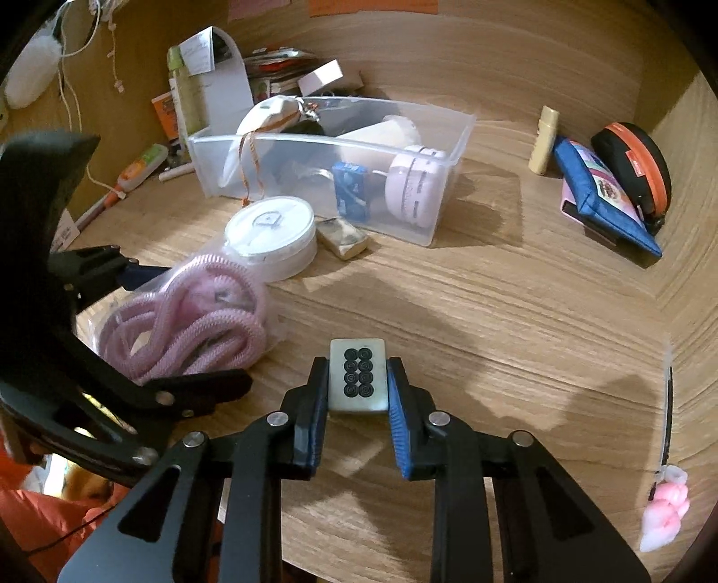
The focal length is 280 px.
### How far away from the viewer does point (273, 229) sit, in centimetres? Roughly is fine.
17

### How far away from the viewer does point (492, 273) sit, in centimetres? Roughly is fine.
18

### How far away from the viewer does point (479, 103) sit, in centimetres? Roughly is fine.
29

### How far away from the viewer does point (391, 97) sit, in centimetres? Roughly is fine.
34

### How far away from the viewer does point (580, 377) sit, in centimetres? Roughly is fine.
12

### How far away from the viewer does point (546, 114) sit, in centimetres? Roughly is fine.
23

